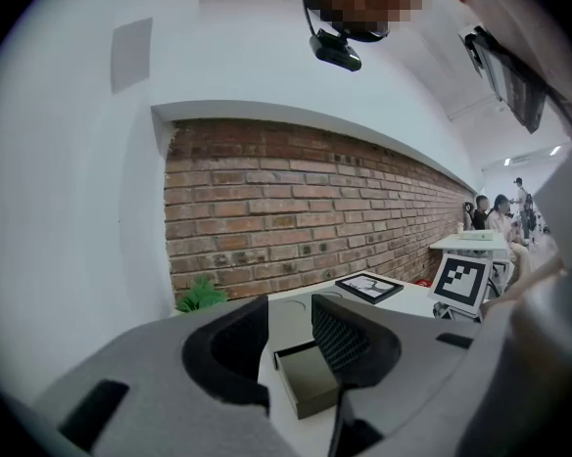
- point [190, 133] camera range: 45 centimetres
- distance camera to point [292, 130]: 58 centimetres
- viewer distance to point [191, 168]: 46 centimetres
